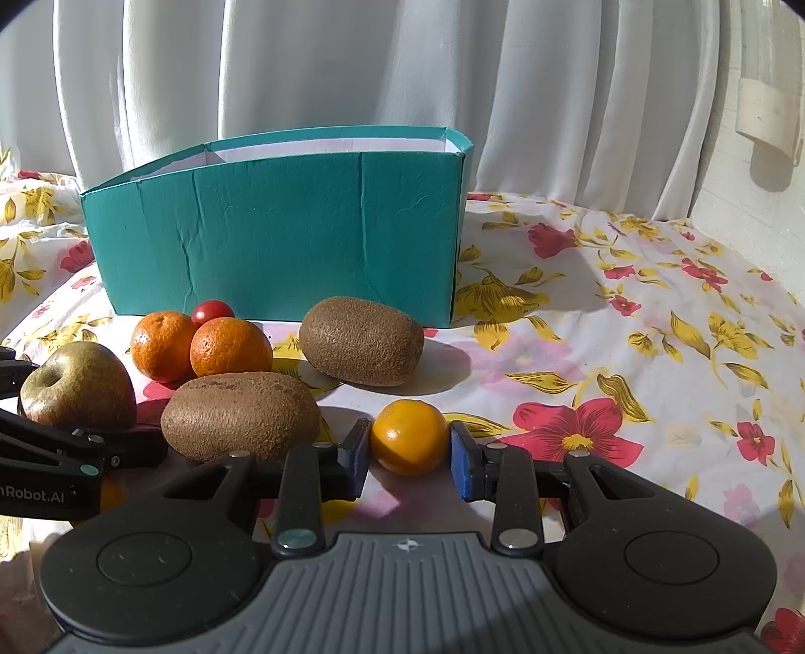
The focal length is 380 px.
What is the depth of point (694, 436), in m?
0.16
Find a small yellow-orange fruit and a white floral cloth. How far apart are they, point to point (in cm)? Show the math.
Small yellow-orange fruit: at (410, 438), depth ≈ 12.3 cm
White floral cloth: at (629, 352), depth ≈ 21.9 cm
Gap across the image ≈ 14.9 cm
Depth gap = 21.9 - 12.3 = 9.6 cm
Total distance = √(gap across the image² + depth gap²) = √(14.9² + 9.6²) = 17.7 cm
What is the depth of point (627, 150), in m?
0.43
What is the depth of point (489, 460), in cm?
9.6
